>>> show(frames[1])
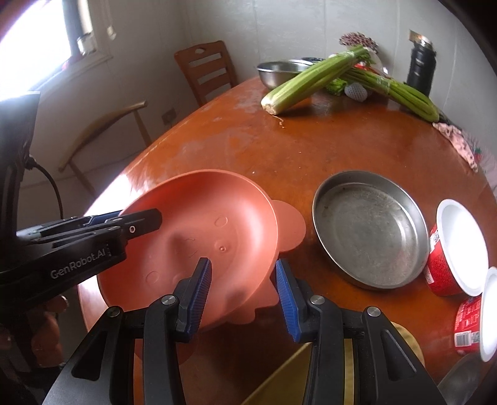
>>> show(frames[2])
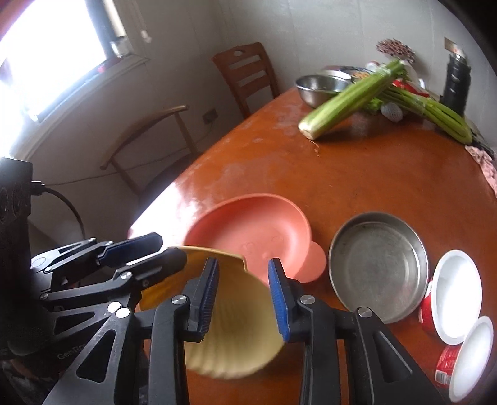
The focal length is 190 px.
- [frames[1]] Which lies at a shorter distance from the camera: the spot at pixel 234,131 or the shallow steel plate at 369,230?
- That would be the shallow steel plate at 369,230.
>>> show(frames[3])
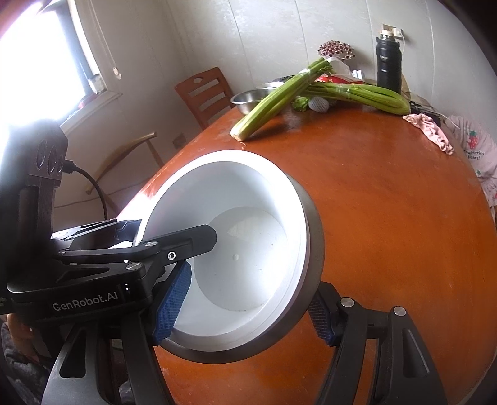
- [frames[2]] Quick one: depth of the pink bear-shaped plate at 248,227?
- Looks like 248 millimeters.
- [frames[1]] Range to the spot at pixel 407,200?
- It's roughly 159 millimeters from the lens.
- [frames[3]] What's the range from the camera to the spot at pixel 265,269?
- About 114 millimeters from the camera.
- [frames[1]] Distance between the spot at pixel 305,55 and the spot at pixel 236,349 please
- About 1204 millimeters, straight-line.
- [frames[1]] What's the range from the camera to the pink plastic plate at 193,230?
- I'd estimate 166 millimeters.
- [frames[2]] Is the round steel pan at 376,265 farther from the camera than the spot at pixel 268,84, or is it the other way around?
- The more distant is the spot at pixel 268,84.
